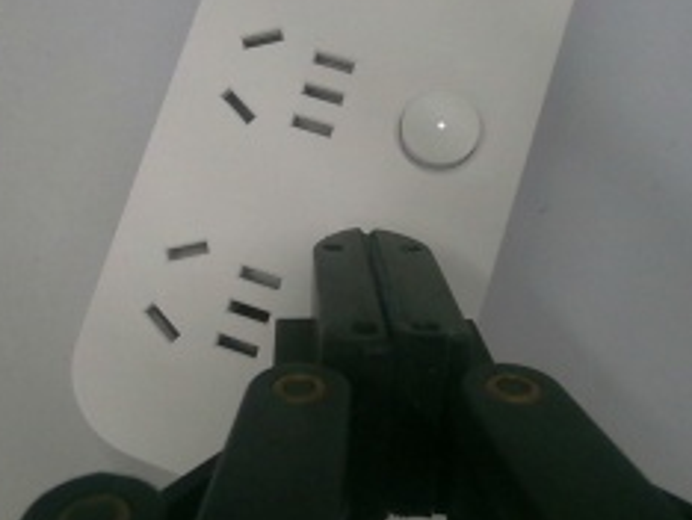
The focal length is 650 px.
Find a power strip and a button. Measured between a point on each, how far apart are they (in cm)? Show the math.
Power strip: pixel (356, 90), depth: about 11.8 cm
Button: pixel (439, 122), depth: about 11.5 cm
Offset across the image: about 1.6 cm
Depth offset = 11.8 - 11.5 = 0.3 cm
Total distance = sqrt(offset across the image^2 + depth offset^2) = sqrt(1.6^2 + 0.3^2) = 1.6 cm
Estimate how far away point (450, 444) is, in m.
0.073
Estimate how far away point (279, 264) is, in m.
0.115
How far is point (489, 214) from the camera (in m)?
0.113
